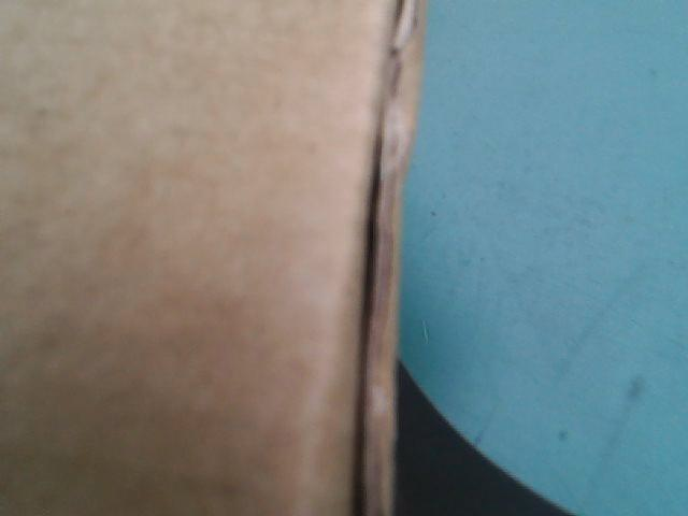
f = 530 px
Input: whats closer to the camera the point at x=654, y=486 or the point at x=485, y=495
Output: Closer: the point at x=485, y=495
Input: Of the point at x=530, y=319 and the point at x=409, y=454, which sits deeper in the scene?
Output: The point at x=530, y=319 lies farther out.
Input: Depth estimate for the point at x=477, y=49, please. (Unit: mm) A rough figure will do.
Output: About 253 mm.
